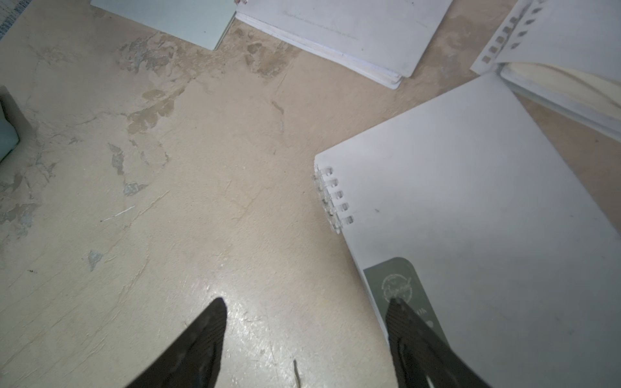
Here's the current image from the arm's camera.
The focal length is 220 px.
> How far does the TCP still need to travel forward to reach the level of the dark label seen at (396, 285)?
0.046 m
> State whether the small notebook seen at (470, 201) appears left or right of the gripper.
right
> Is the gripper lined up with the dark label seen at (396, 285) to within 0.05 m? (yes/no)
no
> gripper pushed 0.11 m where it points... still short of the small notebook seen at (470, 201)? (yes/no)
no
> Hand frame: the small notebook seen at (470, 201)'s up/down offset from the tool axis?
up by 0.013 m
